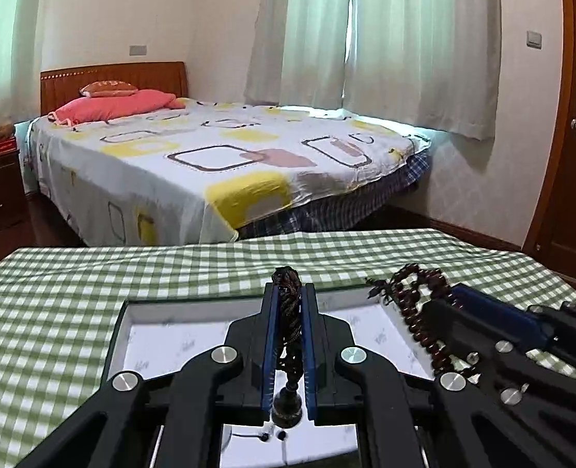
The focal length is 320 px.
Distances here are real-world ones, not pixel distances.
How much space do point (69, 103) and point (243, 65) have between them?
1.340m

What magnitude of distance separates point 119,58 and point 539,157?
3039mm

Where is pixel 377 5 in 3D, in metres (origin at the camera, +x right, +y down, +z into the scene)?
(0.508, -1.275, 1.405)

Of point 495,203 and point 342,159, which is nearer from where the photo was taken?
point 342,159

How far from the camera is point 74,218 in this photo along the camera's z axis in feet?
3.702

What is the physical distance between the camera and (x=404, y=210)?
1.835m

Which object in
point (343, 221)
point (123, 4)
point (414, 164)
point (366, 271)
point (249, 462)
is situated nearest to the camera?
point (249, 462)

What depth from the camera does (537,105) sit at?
1.167 meters

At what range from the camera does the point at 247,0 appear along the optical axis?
196.6 cm

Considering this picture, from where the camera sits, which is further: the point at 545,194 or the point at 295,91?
the point at 295,91

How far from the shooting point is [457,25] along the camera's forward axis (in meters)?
1.198

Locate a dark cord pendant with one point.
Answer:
(286,347)

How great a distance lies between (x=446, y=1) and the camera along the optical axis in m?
1.174

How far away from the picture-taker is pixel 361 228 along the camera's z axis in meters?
1.182

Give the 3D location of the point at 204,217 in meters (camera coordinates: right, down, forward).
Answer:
(-0.152, -0.030, 0.569)

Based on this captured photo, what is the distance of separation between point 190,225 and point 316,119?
128.2 centimetres

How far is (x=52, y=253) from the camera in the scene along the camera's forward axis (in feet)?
1.614

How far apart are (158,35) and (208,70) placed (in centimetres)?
60.0
